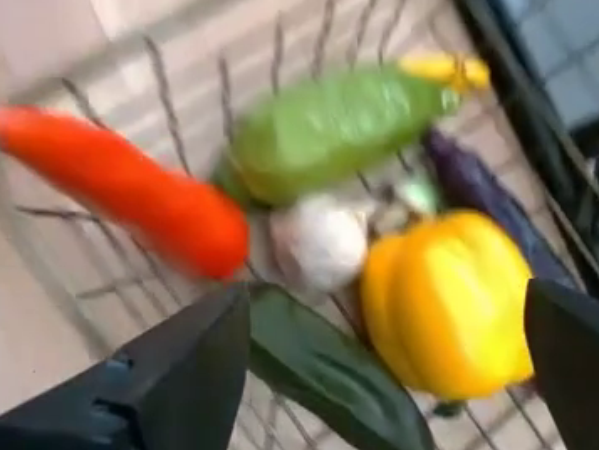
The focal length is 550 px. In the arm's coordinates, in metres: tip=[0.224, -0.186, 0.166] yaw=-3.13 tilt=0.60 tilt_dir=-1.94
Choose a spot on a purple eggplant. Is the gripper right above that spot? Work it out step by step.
Purple eggplant: pixel (482, 192)
Where the gripper would land: (270, 318)
Offset right in the picture ≈ 0.106 m
Offset up in the picture ≈ 0.064 m
Picture right, in the arm's axes = (cos(yaw), sin(yaw)) = (cos(-3.13), sin(-3.13)) = (-1.000, -0.012)
Picture up, in the arm's axes = (-sin(yaw), cos(yaw)) = (0.012, -1.000)
Move = offset right × picture right + offset up × picture up = 0.106 × (-1.000, -0.012) + 0.064 × (0.012, -1.000) = (-0.105, -0.065) m
New position = tip + move = (0.224, -0.186) + (-0.105, -0.065) = (0.119, -0.251) m
Distance to move = √((-0.105)² + (-0.065)²) = 0.123 m
Lined up (within 0.02 m)? 0.123 ≥ 0.02, so no
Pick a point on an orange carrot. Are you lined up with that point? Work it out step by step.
Orange carrot: pixel (121, 190)
Where the gripper would land: (270, 318)
Offset right in the picture ≈ -0.060 m
Offset up in the picture ≈ 0.040 m
Picture right, in the arm's axes = (cos(yaw), sin(yaw)) = (cos(-3.13), sin(-3.13)) = (-1.000, -0.012)
Picture up, in the arm's axes = (-sin(yaw), cos(yaw)) = (0.012, -1.000)
Move = offset right × picture right + offset up × picture up = -0.060 × (-1.000, -0.012) + 0.040 × (0.012, -1.000) = (0.060, -0.039) m
New position = tip + move = (0.224, -0.186) + (0.060, -0.039) = (0.284, -0.225) m
Distance to move = √(0.060² + (-0.039)²) = 0.072 m
Lined up (within 0.02 m)? 0.072 ≥ 0.02, so no
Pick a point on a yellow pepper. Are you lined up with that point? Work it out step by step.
Yellow pepper: pixel (445, 303)
Where the gripper would land: (270, 318)
Offset right in the picture ≈ 0.065 m
Offset up in the picture ≈ 0.006 m
Picture right, in the arm's axes = (cos(yaw), sin(yaw)) = (cos(-3.13), sin(-3.13)) = (-1.000, -0.012)
Picture up, in the arm's axes = (-sin(yaw), cos(yaw)) = (0.012, -1.000)
Move = offset right × picture right + offset up × picture up = 0.065 × (-1.000, -0.012) + 0.006 × (0.012, -1.000) = (-0.065, -0.007) m
New position = tip + move = (0.224, -0.186) + (-0.065, -0.007) = (0.159, -0.193) m
Distance to move = √((-0.065)² + (-0.007)²) = 0.065 m
Lined up (within 0.02 m)? 0.065 ≥ 0.02, so no
